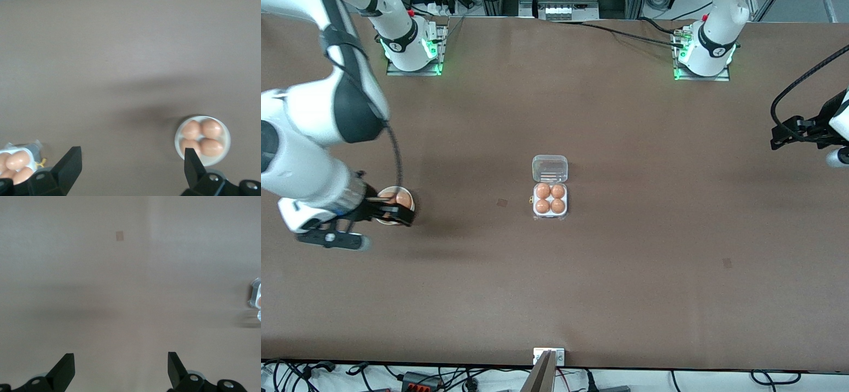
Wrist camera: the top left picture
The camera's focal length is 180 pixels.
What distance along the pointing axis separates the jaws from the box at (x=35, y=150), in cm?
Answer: 27.6 centimeters
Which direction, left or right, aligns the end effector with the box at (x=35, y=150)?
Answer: left
